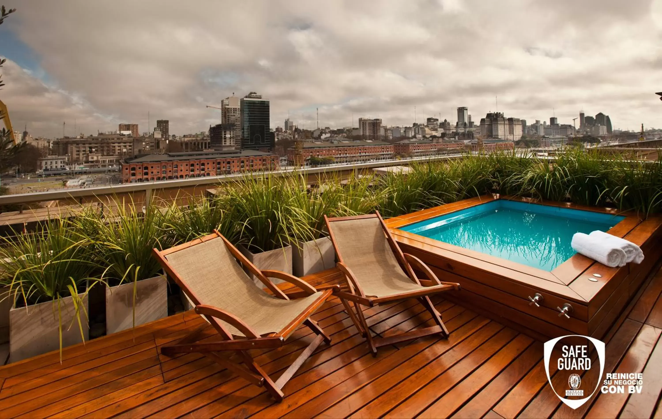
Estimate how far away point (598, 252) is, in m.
2.293
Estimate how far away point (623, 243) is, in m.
2.266
